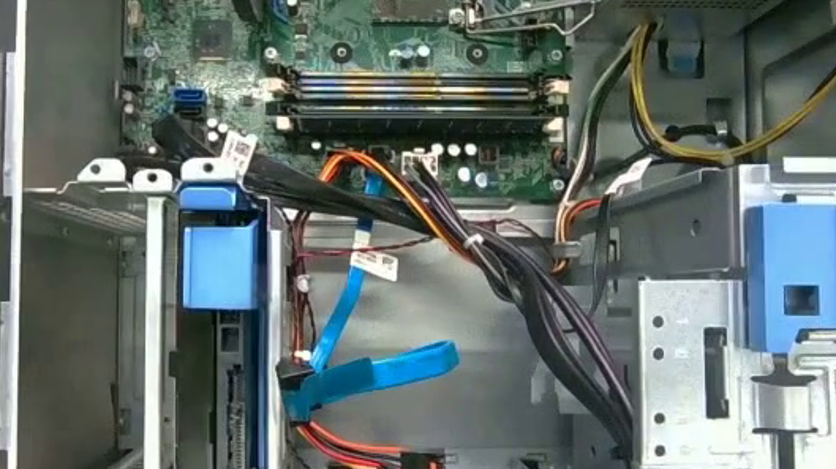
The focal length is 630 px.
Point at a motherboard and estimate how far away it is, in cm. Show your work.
Location: (313, 19)
Opposite edges: (127, 27), (566, 43)
Size in pixels = sqrt((566 - 127)**2 + (43 - 27)**2) = 439 px
Actual size ~ 24.2 cm
Distance from the camera = focal length * actual size / size in pixels = 630 * 24.2 / 439 = 34.7 cm
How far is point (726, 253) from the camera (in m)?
0.20
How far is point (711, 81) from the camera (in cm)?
35.7
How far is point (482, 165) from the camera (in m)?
0.34
